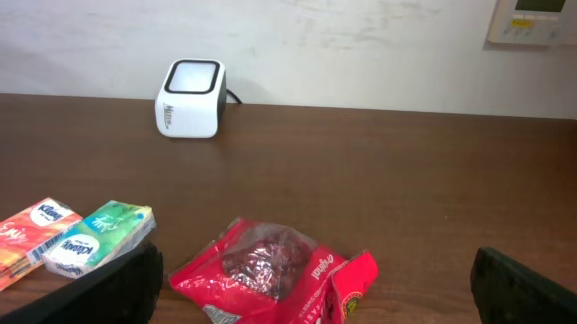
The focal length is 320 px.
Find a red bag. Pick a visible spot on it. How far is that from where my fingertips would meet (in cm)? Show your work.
Where the fingertips would meet: pixel (315, 262), depth ≈ 9.5 cm
Red bag: pixel (266, 278), depth ≈ 24.7 cm
Ahead = object depth − fingertip depth = 24.7 − 9.5 = 15.2 cm
Right of the fingertips ≈ -3.8 cm
Down from the fingertips ≈ 6.9 cm
Straight-line distance = √(ahead² + right² + down²) = √(15.2² + (-3.8)² + 6.9²) = 17.1 cm
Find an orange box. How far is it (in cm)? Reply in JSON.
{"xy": [32, 230], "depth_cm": 28.1}
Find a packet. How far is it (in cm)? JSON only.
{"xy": [110, 233], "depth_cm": 28.3}
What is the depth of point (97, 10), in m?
0.544
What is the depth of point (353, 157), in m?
0.477
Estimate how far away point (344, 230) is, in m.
0.343
